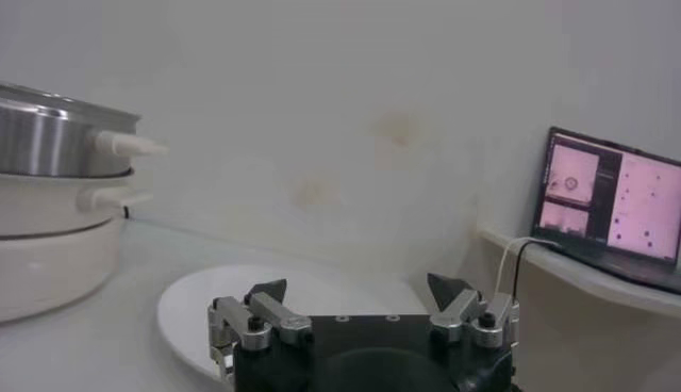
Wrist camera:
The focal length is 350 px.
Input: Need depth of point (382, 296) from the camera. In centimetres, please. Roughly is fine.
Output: 66
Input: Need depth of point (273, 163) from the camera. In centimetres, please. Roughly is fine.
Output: 75
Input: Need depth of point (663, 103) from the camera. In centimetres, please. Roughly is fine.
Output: 81
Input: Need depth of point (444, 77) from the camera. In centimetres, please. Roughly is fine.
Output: 75
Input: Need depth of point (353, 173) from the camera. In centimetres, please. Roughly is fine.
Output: 76
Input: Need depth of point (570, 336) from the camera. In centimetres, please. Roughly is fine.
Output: 57
